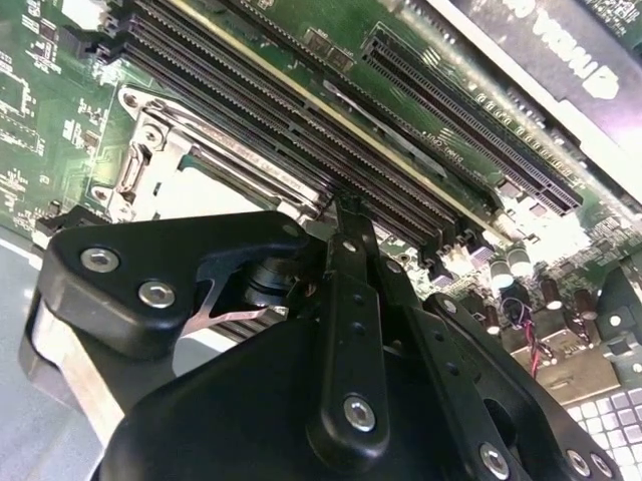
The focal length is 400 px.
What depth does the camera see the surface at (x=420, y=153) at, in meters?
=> 0.141 meters
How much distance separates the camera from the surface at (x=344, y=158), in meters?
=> 0.145 meters
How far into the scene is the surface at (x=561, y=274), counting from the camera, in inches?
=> 6.5 inches
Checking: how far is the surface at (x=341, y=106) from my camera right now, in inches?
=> 5.2 inches
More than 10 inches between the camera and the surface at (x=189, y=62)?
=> no
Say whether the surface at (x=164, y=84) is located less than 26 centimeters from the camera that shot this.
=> yes
